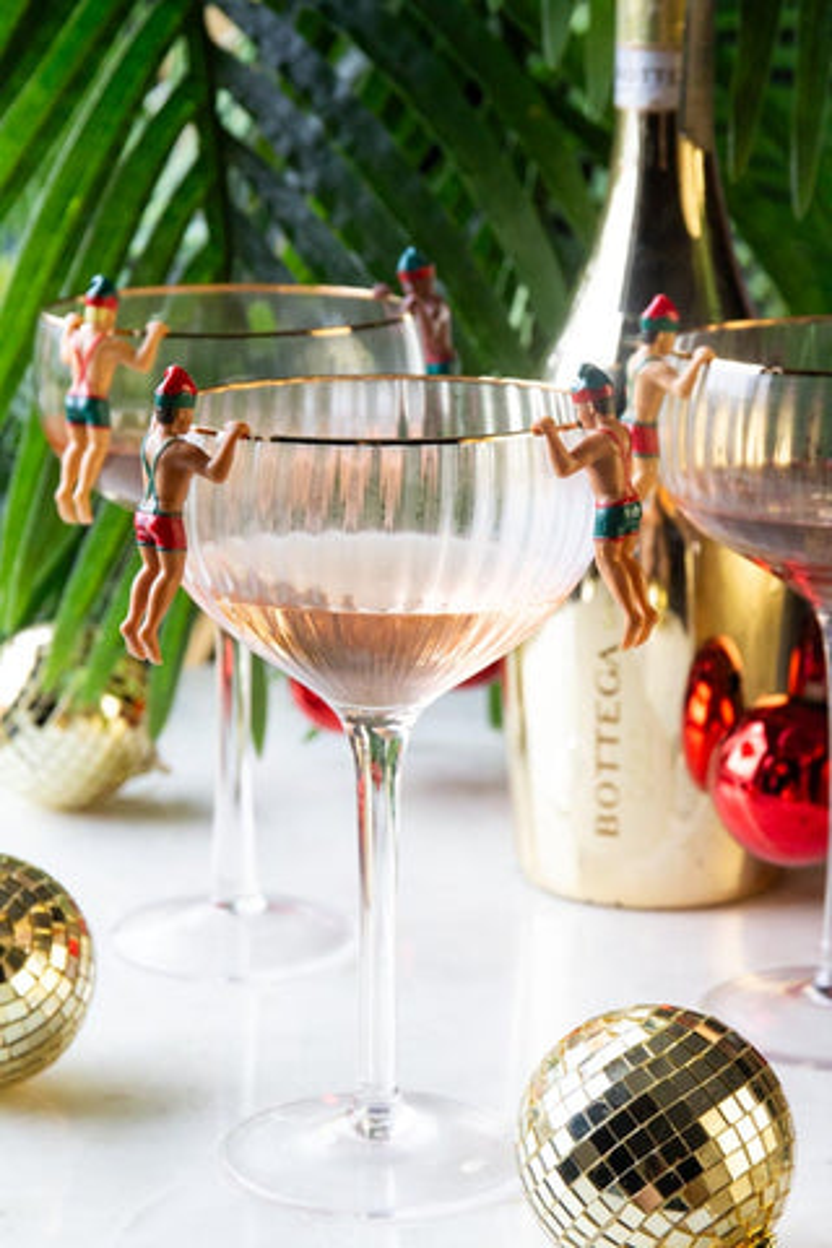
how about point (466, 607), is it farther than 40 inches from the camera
no
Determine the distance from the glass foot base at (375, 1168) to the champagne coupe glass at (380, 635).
Around 5.7 inches, point to point.
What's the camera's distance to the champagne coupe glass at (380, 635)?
I'd estimate 30.6 inches.
